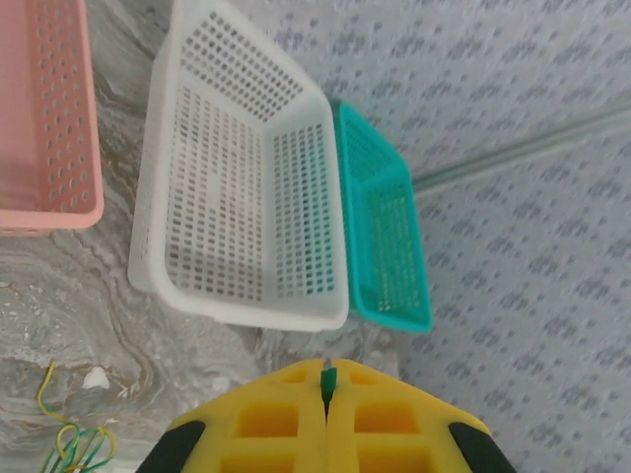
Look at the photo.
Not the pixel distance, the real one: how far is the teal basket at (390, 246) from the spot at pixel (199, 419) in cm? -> It comes to 71.6 cm.
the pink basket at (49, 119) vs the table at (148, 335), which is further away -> The table, it's more distant.
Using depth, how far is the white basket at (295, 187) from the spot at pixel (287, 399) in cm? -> Roughly 48.7 cm.
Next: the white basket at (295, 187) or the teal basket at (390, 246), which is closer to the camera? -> Going with the white basket.
